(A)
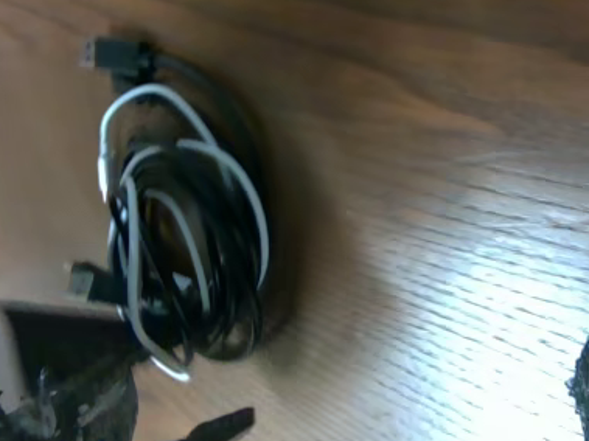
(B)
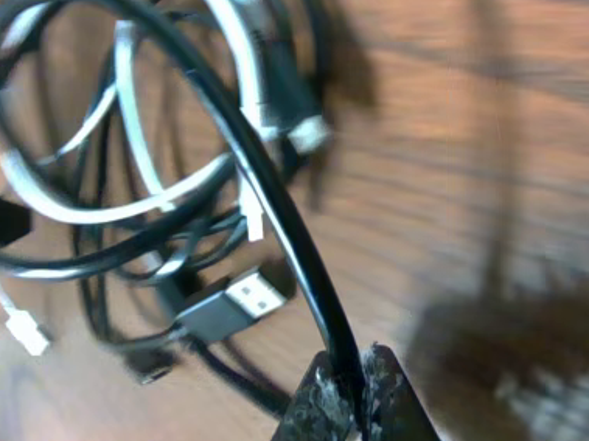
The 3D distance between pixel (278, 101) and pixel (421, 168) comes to 3.6 centimeters.
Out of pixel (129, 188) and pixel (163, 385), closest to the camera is pixel (163, 385).
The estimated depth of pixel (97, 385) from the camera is 24.3 centimeters.
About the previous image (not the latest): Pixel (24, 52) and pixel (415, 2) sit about 25.9 centimeters from each other.
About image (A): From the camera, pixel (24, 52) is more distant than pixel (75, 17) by 4.8 centimeters.
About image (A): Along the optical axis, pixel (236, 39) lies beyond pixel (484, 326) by 4.3 centimeters.
